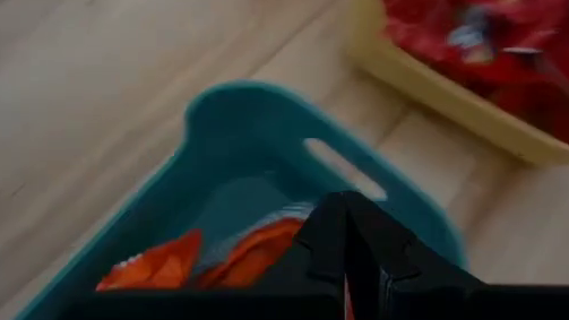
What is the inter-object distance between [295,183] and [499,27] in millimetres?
109

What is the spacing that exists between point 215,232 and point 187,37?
10.0cm

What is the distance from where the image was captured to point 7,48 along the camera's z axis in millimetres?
177

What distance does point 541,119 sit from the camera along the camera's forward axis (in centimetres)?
16.7

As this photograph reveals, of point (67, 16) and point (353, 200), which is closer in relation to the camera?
point (353, 200)

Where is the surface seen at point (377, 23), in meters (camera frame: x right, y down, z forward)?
(0.038, -0.055, 0.144)

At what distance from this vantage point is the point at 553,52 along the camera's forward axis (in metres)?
0.145

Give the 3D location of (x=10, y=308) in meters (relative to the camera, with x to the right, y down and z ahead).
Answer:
(-0.106, 0.057, 0.149)

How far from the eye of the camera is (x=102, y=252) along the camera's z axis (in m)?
0.135

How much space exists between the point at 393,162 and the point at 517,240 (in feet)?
0.236

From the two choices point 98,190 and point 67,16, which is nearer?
point 98,190

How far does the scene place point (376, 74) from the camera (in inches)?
7.02

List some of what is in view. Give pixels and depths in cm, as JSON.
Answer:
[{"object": "teal bowl", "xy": [222, 154], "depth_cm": 15.0}]

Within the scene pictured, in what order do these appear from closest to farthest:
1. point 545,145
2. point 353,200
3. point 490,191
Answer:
1. point 353,200
2. point 545,145
3. point 490,191

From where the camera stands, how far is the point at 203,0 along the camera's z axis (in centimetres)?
19.5

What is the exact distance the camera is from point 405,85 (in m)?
0.171

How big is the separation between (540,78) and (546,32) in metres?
0.020

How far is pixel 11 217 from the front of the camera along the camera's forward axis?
157 mm
